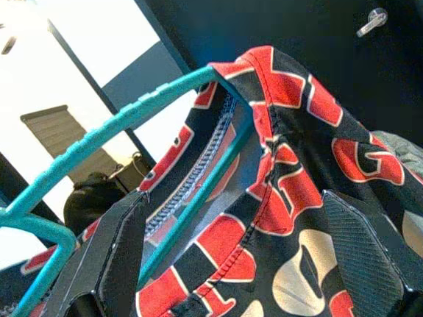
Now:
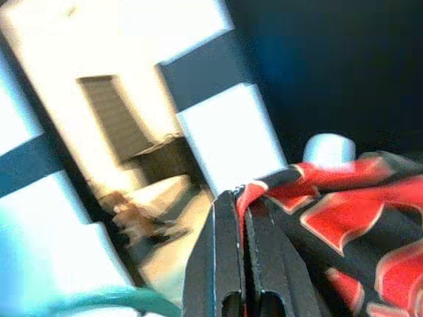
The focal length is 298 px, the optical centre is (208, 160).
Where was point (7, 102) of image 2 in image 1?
out of view
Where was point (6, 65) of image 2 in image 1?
out of view
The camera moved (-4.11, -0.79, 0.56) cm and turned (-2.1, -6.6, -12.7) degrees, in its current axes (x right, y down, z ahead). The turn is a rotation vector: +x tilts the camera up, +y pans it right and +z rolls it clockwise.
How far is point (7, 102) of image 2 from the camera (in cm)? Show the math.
Match in image 1: out of view, so can't triangulate
Depth ≈ 94.2 cm
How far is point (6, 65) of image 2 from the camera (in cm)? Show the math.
Match in image 1: out of view, so can't triangulate
Depth ≈ 95.6 cm
